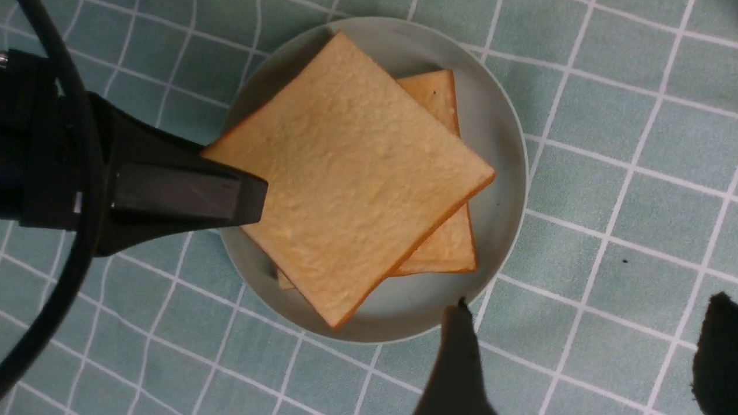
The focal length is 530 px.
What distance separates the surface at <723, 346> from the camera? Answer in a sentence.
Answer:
The surface at <723, 346> has a depth from the camera of 9.6 cm.
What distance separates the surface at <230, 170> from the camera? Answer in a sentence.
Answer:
The surface at <230, 170> has a depth from the camera of 22.9 cm.
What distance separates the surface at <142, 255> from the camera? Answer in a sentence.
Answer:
The surface at <142, 255> has a depth from the camera of 36.4 cm.
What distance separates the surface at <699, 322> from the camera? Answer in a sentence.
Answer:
The surface at <699, 322> has a depth from the camera of 26.7 cm.
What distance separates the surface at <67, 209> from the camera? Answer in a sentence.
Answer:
The surface at <67, 209> has a depth from the camera of 18.0 cm.
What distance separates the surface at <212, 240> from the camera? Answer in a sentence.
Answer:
The surface at <212, 240> has a depth from the camera of 35.0 cm.
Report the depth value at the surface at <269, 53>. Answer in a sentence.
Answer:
The camera is separated from the surface at <269, 53> by 34.5 cm.
